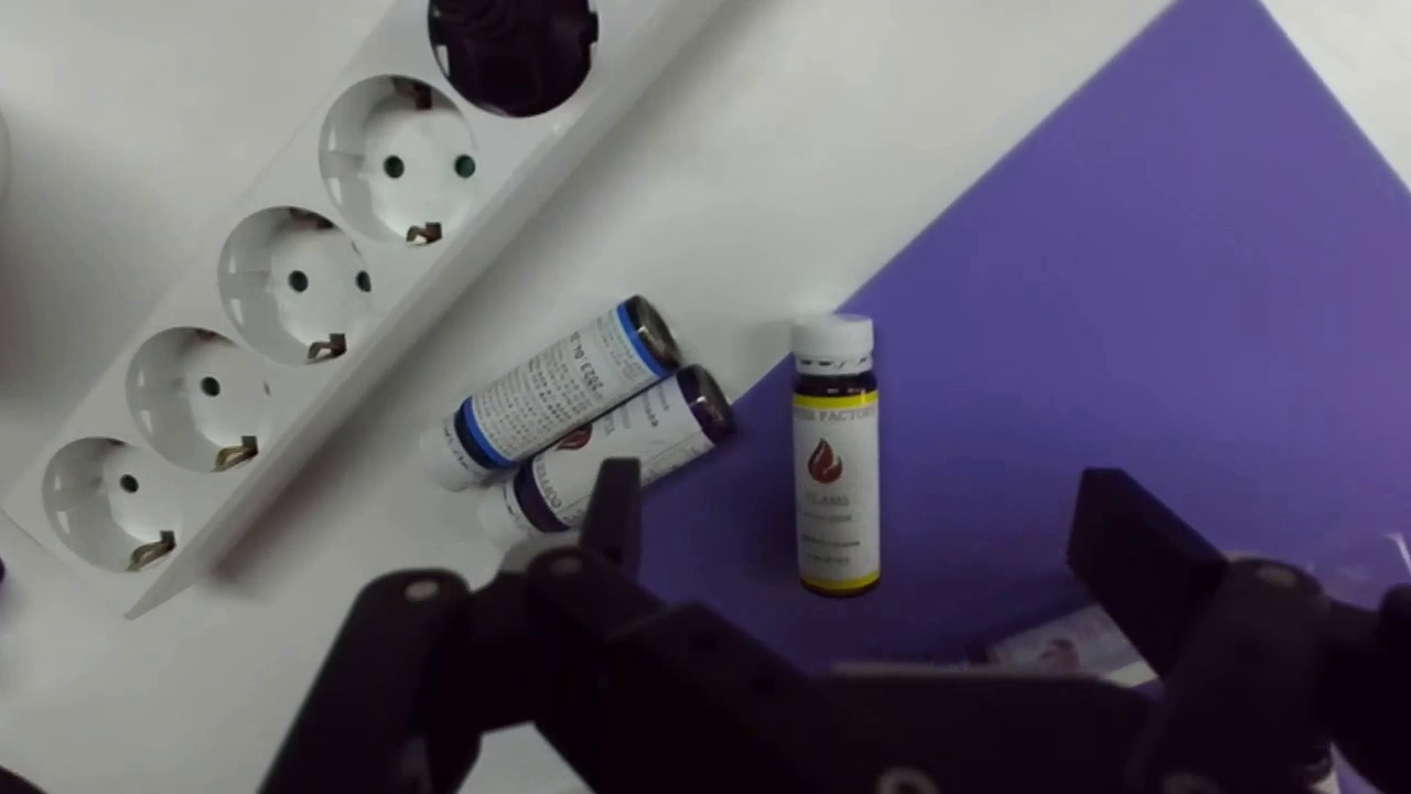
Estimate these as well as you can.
gripper aperture needed for the small bottle at (835, 382)? 2.3 centimetres
What size is the small bottle at (835, 382) along its longest edge? 7.9 centimetres
